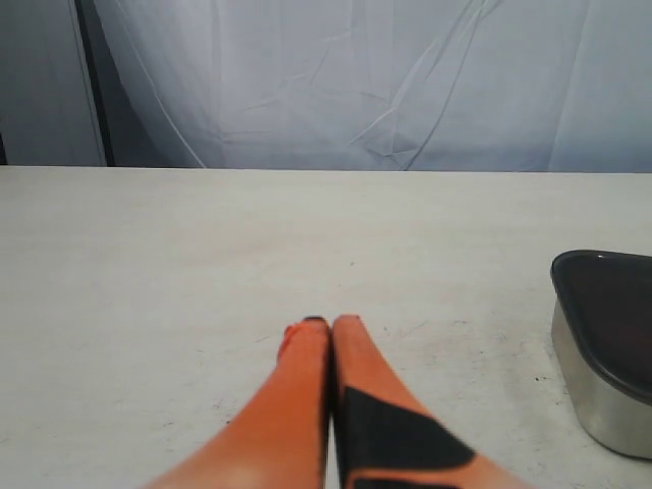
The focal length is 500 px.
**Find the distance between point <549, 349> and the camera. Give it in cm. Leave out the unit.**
40.6

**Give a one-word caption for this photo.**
Gripper

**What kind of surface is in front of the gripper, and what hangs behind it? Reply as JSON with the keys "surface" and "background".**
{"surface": "pale tabletop", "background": "creased plastic-like sheet"}

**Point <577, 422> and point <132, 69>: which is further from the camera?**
point <132, 69>

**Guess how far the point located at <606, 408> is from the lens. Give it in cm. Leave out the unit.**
31.4

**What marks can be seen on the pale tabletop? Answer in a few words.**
Small dark specks and faint scuffs

